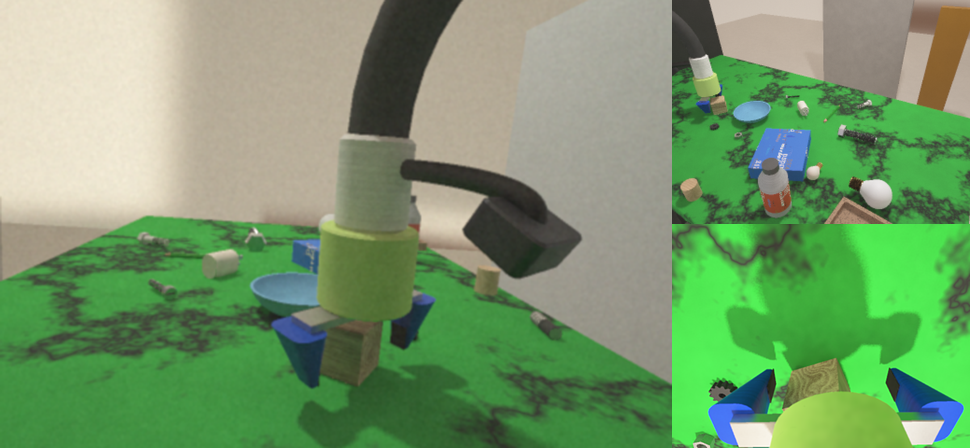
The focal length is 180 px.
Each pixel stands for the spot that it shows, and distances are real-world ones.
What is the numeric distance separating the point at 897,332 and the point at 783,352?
0.09 metres

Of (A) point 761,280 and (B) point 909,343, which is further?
(B) point 909,343

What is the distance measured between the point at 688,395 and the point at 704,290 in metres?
0.12

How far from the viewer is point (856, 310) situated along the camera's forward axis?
130mm

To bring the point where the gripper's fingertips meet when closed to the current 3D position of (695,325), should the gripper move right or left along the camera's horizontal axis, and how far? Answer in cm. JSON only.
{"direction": "left", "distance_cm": 10.8}

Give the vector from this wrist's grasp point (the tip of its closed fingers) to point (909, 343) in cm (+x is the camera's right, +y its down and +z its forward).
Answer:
(6.3, -2.6, 0.2)

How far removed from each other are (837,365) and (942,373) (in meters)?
0.10

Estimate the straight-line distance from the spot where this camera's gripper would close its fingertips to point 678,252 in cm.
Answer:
13.4

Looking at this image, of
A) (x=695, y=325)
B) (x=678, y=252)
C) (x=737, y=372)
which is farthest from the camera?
(x=737, y=372)

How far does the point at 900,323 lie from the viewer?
134mm

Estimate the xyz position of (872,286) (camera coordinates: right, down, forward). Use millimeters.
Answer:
(35, -34, 121)

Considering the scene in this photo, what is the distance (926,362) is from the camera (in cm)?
15.2

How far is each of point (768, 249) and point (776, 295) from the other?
29mm

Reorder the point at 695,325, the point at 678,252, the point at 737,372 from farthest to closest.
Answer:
1. the point at 737,372
2. the point at 695,325
3. the point at 678,252

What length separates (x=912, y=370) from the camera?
15.6cm

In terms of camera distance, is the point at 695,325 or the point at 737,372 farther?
the point at 737,372

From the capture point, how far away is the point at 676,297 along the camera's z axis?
5.09 inches

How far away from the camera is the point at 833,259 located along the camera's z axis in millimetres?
113

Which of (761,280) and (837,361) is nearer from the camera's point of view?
(761,280)

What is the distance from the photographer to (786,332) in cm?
14.1

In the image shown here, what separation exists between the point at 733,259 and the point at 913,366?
163 mm

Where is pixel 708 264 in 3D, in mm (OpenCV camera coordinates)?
(-74, -47, 117)

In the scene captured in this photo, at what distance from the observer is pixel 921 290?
4.78 inches

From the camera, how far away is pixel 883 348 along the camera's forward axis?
0.15 metres

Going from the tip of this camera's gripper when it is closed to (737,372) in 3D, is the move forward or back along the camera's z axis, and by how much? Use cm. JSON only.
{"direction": "forward", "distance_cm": 2.3}

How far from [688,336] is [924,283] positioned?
7.29 inches

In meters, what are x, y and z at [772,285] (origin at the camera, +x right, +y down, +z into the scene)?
(-0.034, -0.035, 0.123)
